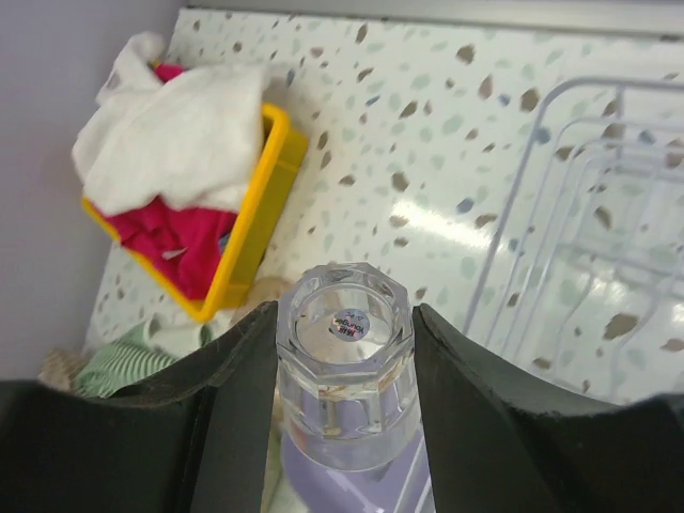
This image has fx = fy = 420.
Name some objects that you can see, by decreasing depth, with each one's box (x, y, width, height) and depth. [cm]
- green striped cloth: [74, 322, 138, 76], 56.8 cm
- red cloth: [106, 198, 131, 101], 50.3 cm
- yellow plastic bin: [81, 104, 227, 218], 44.7 cm
- white cloth: [73, 38, 195, 178], 44.1 cm
- wire dish rack: [464, 77, 220, 327], 31.0 cm

